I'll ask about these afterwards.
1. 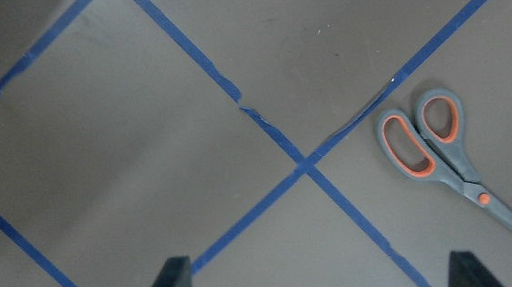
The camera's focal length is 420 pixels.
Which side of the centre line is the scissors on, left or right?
Right.
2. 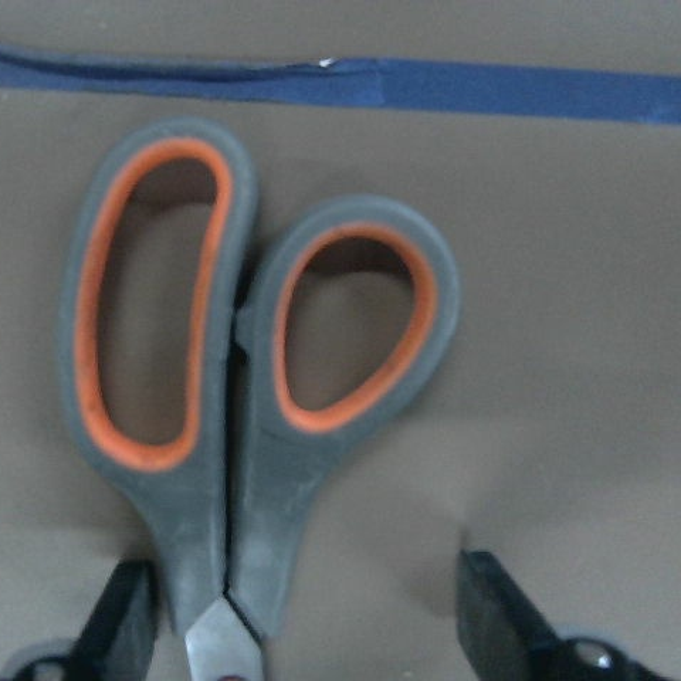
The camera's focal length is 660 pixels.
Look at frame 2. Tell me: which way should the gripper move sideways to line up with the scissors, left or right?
Left.
